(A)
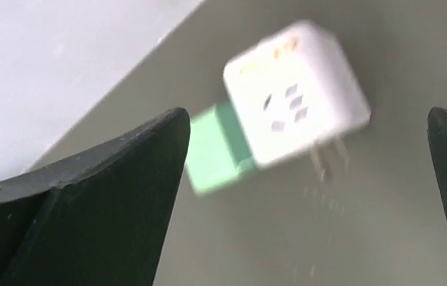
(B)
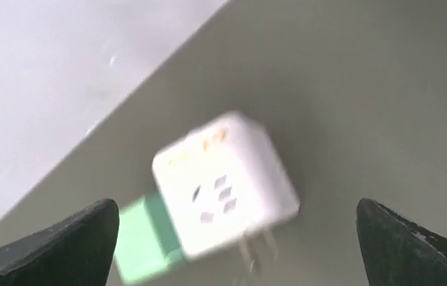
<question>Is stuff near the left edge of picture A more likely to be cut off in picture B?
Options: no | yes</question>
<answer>yes</answer>
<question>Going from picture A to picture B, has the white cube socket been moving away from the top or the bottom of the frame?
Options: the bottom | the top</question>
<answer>the top</answer>
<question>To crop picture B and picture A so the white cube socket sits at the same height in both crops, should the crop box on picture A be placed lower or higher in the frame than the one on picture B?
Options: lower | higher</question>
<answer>higher</answer>
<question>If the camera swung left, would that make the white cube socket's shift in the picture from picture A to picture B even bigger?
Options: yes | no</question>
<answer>no</answer>
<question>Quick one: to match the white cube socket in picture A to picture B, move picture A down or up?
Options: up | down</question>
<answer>down</answer>
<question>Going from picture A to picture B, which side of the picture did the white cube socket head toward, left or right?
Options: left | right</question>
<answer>left</answer>
